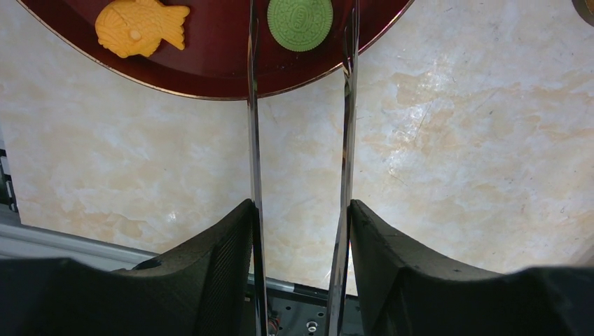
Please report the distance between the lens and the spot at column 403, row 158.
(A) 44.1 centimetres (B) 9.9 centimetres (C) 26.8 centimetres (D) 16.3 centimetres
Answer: (C) 26.8 centimetres
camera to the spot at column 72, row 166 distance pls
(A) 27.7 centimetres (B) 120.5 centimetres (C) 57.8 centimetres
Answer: (A) 27.7 centimetres
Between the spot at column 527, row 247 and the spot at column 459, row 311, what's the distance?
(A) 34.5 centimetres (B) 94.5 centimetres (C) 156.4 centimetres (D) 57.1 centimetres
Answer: (A) 34.5 centimetres
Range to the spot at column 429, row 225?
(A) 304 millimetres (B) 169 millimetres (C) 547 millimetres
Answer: (A) 304 millimetres
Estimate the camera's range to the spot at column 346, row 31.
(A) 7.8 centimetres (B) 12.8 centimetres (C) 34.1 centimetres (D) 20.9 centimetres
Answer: (D) 20.9 centimetres
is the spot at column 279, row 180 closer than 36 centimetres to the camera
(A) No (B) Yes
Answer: (B) Yes
